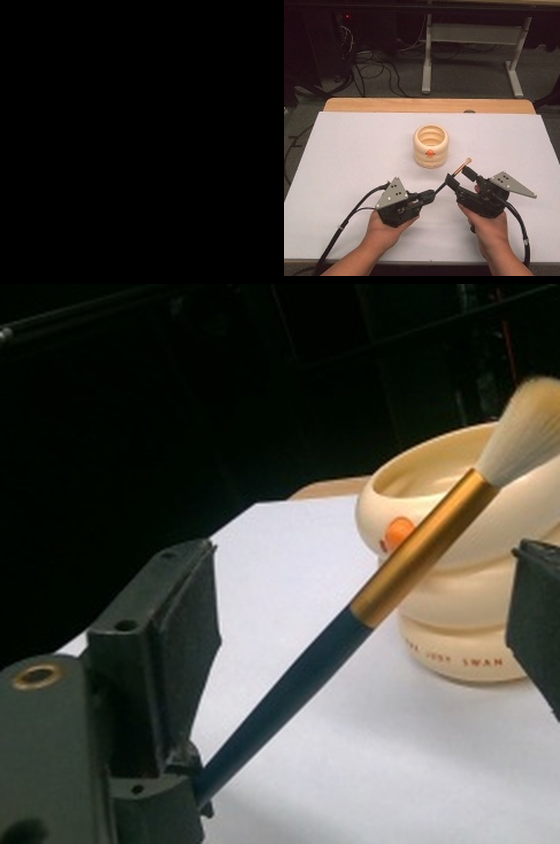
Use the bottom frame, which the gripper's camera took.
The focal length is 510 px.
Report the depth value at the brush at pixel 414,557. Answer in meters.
Looks like 0.088 meters.
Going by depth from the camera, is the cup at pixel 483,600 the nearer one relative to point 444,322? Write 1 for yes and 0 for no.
1
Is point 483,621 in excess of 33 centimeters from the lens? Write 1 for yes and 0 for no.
0
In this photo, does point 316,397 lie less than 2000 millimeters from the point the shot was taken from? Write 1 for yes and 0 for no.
1
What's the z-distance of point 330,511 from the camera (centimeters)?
Roughly 53.2 centimeters from the viewpoint.
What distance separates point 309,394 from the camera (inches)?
59.7 inches, roughly.
